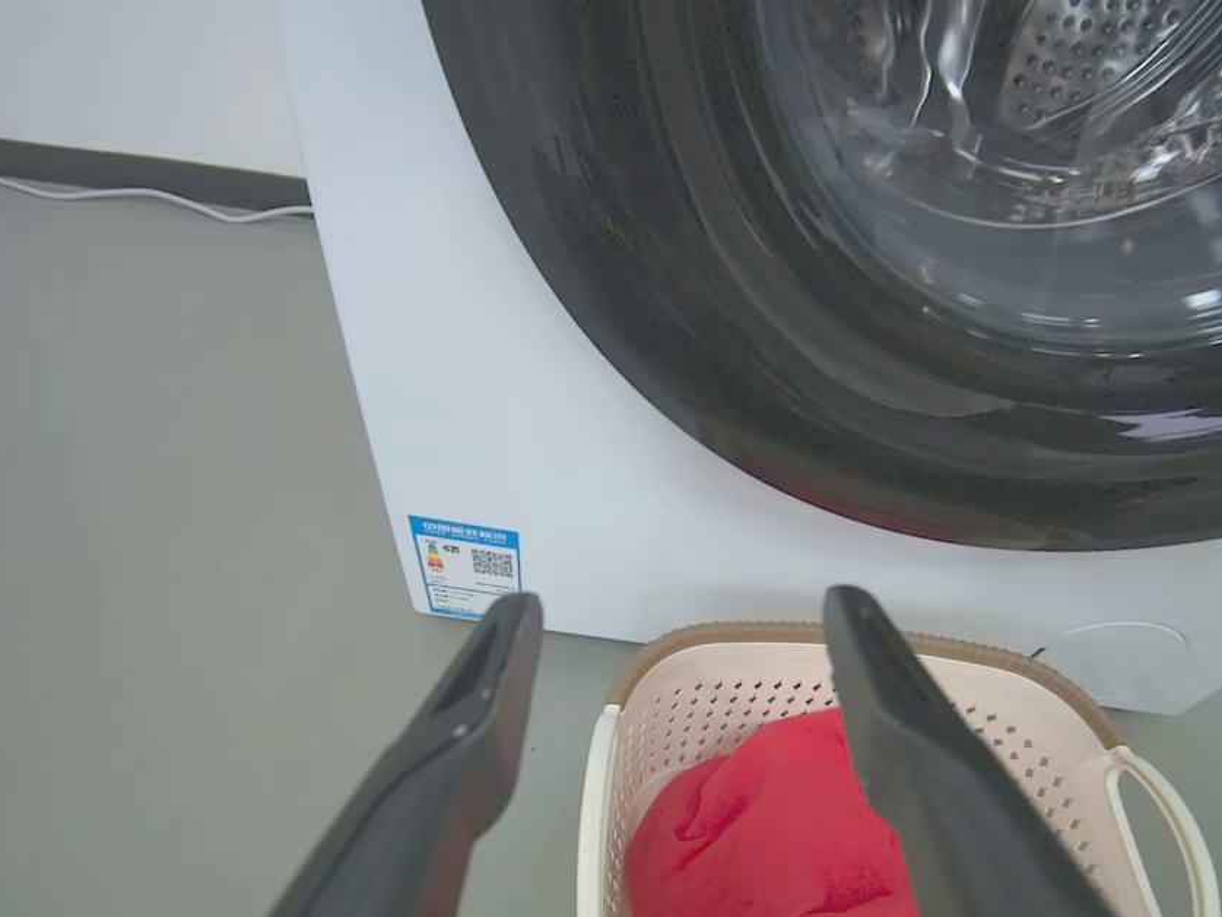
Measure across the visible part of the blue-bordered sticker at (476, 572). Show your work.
Real size ≈ 7.2 cm
Endpoints: (420, 564), (519, 579)
Apparent size = √((519 - 420)² + (579 - 564)²) = 100 px
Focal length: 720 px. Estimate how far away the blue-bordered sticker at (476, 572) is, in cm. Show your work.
Distance from the camera = focal length × real size / apparent size = 720 × 7.2 / 100 = 51.8 cm
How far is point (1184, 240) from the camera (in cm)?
29.8
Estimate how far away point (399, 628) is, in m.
0.579
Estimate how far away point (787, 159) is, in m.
0.272
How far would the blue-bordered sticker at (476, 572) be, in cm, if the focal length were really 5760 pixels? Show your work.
Distance from the camera = focal length × real size / apparent size = 5760 × 7.2 / 100 = 414.7 cm
